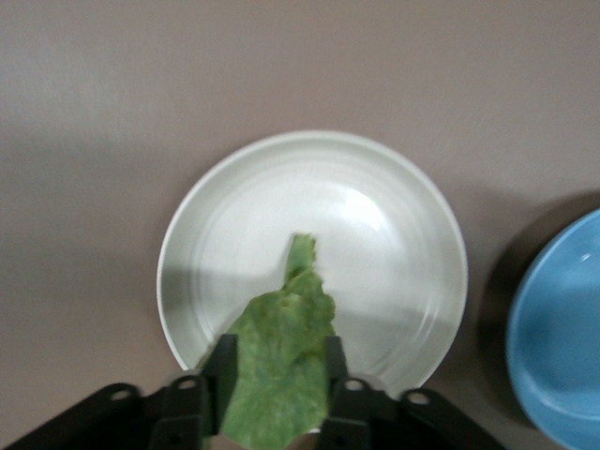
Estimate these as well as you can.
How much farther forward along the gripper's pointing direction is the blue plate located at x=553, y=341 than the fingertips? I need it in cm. About 8.8 centimeters.
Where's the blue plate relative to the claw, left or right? Should be right.
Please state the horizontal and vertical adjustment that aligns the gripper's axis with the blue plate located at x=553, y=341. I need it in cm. You'd move 18.7 centimeters right and 2.5 centimeters down.
